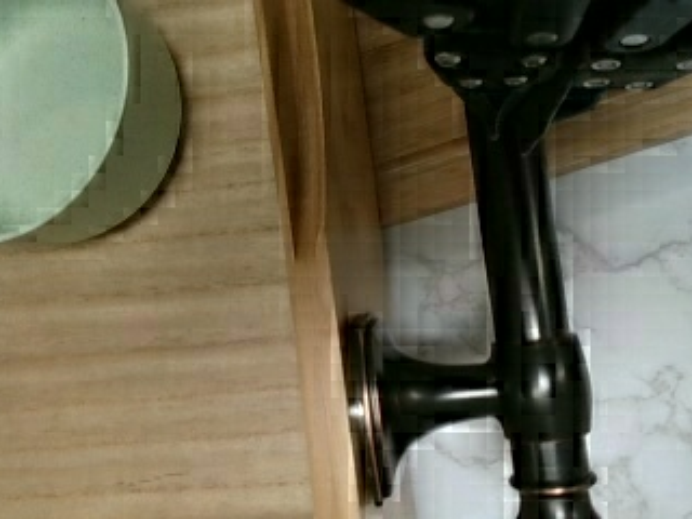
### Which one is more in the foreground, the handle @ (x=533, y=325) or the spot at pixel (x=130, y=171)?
the handle @ (x=533, y=325)

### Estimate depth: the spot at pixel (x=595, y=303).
roughly 10.7 inches

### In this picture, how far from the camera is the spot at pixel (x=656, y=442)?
roughly 10.4 inches

